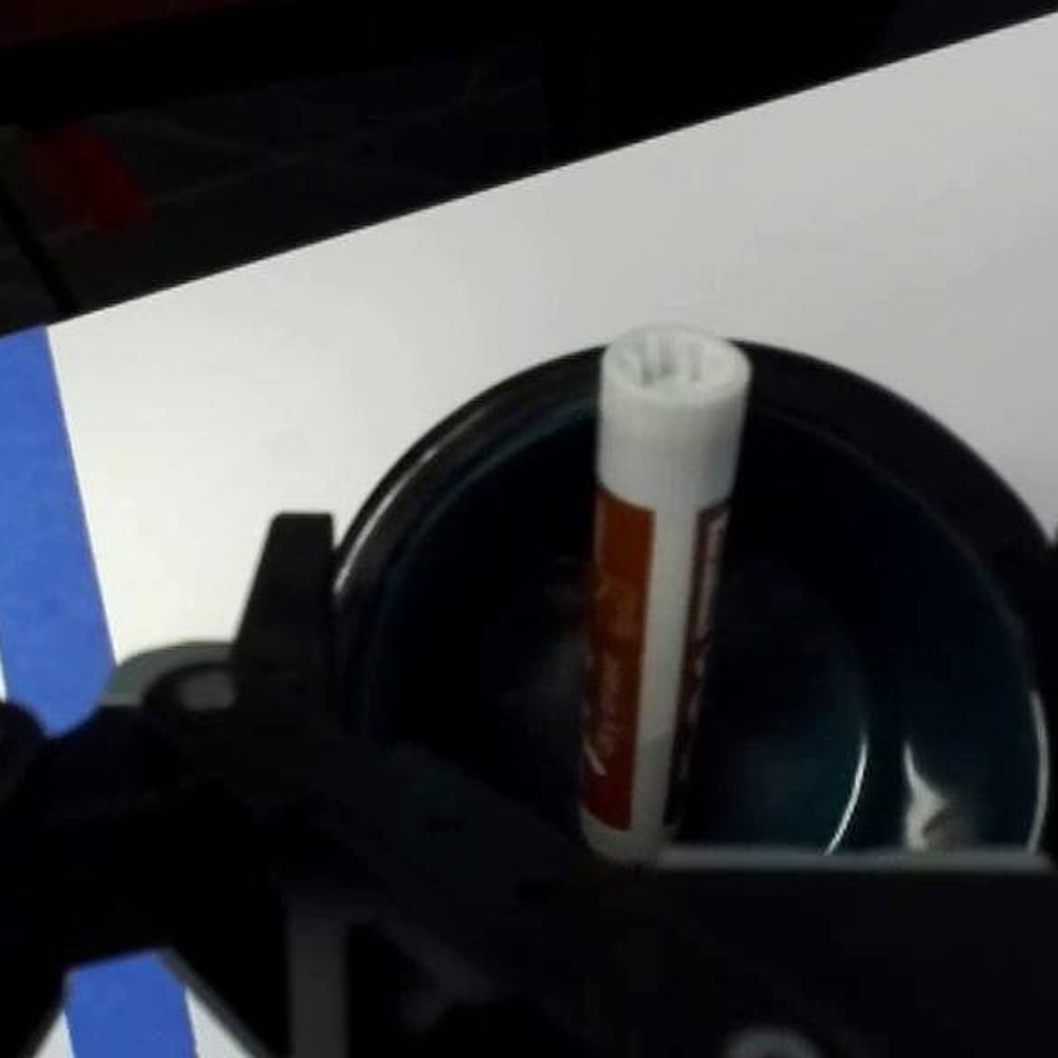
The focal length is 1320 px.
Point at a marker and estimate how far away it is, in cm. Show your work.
Position in the image: (652, 627)
Endpoints: (590, 589), (712, 602)
Apparent size = √((712 - 590)² + (602 - 589)²) = 123 px
Actual size ≈ 1.7 cm
Depth = focal length × actual size / apparent size = 1320 × 1.7 / 123 = 18.2 cm
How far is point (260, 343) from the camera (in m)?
0.287
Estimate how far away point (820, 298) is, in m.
0.277
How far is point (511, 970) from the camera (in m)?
0.078
